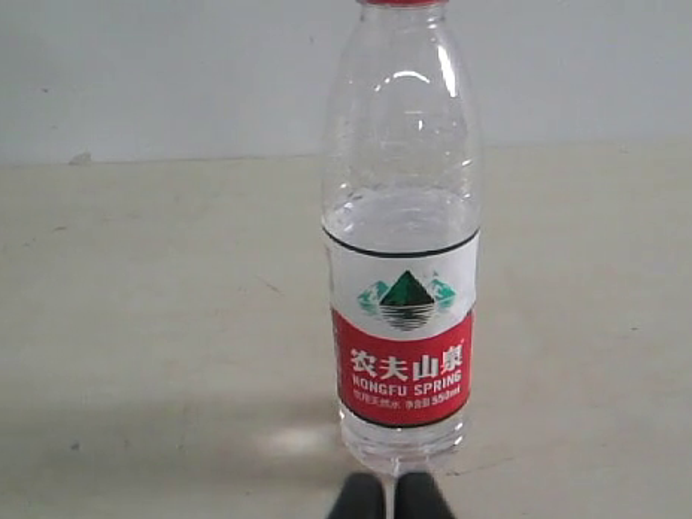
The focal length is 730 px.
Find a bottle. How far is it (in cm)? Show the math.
Pixel: (400, 160)
Endpoints: (325, 237), (477, 237)
Apparent span = 477 - 325 = 152 px
Actual span ≈ 5.8 cm
Depth = focal length · actual span / apparent span = 730 · 5.8 / 152 = 27.9 cm
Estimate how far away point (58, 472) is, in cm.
35.8
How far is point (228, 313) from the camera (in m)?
0.462
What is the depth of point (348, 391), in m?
0.320
